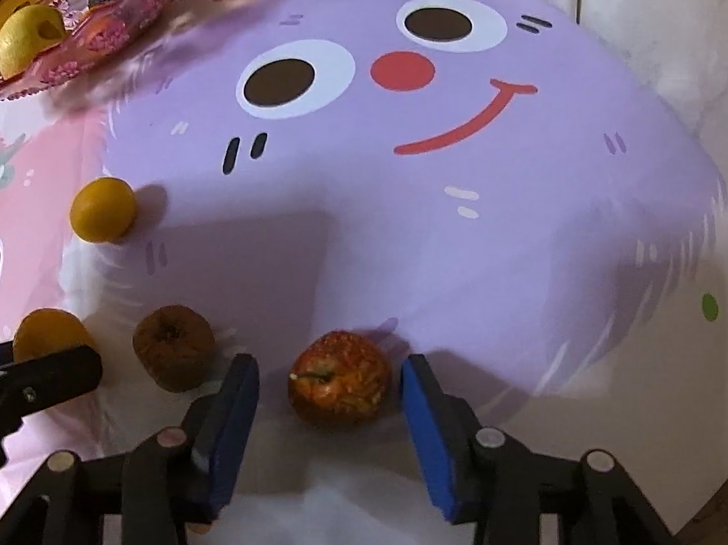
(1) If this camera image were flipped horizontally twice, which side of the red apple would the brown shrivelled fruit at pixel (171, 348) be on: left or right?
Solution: left
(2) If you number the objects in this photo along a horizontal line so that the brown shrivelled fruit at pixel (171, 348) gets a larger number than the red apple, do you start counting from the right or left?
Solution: right
